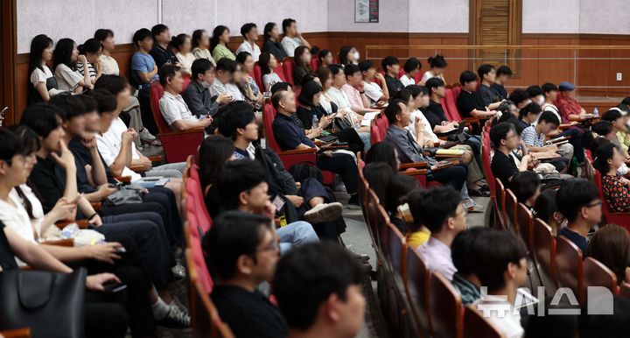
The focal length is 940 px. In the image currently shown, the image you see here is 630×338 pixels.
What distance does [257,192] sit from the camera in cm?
375

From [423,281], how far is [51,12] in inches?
198

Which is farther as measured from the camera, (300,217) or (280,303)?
(300,217)

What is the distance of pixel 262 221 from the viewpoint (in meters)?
2.74

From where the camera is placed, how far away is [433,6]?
45.9ft

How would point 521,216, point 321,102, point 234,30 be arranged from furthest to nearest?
point 234,30
point 321,102
point 521,216

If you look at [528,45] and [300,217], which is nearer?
[300,217]

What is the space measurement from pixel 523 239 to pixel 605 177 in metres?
1.46

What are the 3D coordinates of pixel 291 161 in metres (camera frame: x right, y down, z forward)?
(-0.15, -0.05, 6.26)

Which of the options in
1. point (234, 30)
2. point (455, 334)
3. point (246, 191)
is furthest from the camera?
point (234, 30)

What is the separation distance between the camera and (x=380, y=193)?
4844mm

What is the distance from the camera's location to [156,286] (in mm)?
3955

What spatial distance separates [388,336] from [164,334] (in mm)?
968

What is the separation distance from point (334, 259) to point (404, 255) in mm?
1347

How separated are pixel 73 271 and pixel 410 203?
135cm

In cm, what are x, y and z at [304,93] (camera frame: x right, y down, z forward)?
(-8, -59, 730)

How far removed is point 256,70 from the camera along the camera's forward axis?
30.6 feet

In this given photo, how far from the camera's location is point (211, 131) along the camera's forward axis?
22.1 ft

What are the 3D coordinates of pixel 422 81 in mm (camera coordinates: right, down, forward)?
(1229, -999, 10781)

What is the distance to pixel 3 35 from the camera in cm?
660

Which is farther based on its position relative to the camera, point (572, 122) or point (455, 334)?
point (572, 122)

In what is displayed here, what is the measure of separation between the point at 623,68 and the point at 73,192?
1048cm

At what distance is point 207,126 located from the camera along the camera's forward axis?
22.0 ft
